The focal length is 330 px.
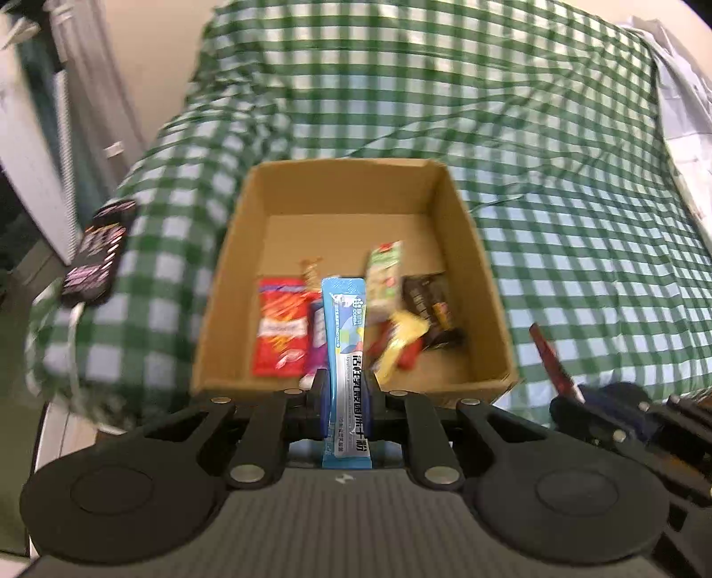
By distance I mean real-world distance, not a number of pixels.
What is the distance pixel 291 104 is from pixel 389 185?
344 millimetres

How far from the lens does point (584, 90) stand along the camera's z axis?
52.6 centimetres

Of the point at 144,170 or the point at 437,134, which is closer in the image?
the point at 144,170

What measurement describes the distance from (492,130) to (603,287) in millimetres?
392

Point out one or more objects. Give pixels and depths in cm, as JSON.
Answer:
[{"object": "upright light-blue stick sachet", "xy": [345, 338], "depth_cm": 15.9}]

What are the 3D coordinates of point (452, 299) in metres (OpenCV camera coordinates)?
(0.140, 0.004, 0.421)

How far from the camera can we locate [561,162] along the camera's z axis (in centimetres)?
58.0

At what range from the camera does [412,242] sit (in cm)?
48.7

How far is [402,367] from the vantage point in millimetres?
361

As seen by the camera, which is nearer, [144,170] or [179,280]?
[179,280]

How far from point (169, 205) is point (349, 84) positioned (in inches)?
18.66

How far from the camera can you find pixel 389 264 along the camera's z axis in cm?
41.3

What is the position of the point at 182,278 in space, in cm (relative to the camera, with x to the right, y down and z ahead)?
(-18.5, -2.0, 34.2)

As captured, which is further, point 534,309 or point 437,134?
point 437,134

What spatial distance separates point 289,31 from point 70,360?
27.66 inches

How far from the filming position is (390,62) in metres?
0.571

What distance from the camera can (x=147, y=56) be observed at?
2.123 ft

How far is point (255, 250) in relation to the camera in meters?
0.447
